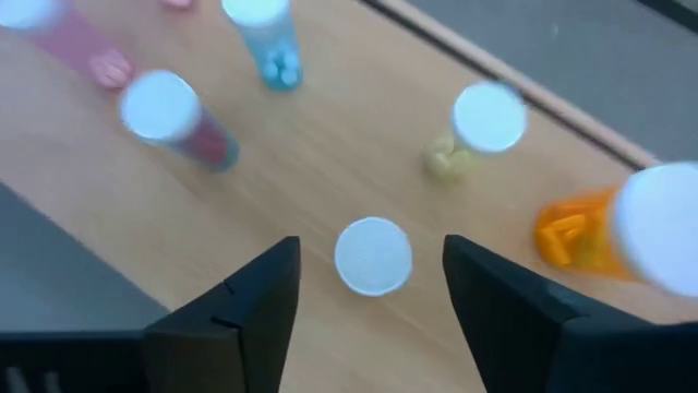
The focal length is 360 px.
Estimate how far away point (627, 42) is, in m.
0.727
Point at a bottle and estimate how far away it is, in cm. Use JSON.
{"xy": [260, 16], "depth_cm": 13.3}
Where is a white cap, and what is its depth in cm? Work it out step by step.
Pixel: (372, 249)
Edges: (373, 217), (373, 296)
Span in pixels = 296 - 217 = 79 px
True span ≈ 2.6 cm
Distance from the camera = focal length * true span / span in pixels = 360 * 2.6 / 79 = 11.8 cm
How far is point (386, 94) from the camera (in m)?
0.190
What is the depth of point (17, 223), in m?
0.225
